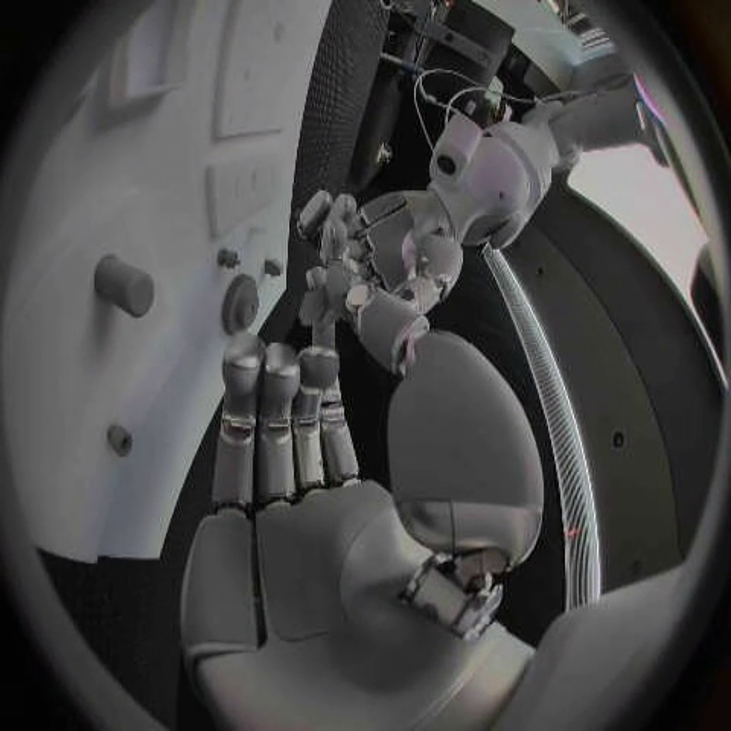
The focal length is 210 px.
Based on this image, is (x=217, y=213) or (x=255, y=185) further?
(x=255, y=185)

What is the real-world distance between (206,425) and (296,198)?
0.987 feet

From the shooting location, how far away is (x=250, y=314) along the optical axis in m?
0.221

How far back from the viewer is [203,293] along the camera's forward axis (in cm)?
15.1

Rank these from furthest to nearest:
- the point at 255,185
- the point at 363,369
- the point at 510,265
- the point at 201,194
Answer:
1. the point at 510,265
2. the point at 363,369
3. the point at 255,185
4. the point at 201,194

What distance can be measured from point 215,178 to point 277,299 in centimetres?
24.3

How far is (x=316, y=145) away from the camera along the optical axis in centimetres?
26.6

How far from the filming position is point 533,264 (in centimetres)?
152.2

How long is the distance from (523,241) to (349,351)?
87.32 inches

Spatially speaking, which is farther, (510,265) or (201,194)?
(510,265)

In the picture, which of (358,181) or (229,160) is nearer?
(229,160)

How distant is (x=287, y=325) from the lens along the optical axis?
465mm

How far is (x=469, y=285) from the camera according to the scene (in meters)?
1.697

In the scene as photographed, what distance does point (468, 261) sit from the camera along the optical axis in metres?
1.962

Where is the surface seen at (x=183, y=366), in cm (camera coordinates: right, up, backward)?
(-16.1, -0.2, -14.7)

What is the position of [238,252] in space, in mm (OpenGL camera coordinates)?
(-130, 96, -186)

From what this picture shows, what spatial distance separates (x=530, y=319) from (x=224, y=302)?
2.229m

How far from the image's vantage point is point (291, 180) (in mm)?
238

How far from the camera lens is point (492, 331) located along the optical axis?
58.44 inches

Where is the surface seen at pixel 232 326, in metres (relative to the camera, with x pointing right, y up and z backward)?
(-0.143, 0.034, -0.204)

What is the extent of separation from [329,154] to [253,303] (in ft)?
1.031

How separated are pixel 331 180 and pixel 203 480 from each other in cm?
54.1

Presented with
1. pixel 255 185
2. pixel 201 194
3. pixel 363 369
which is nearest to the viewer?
pixel 201 194
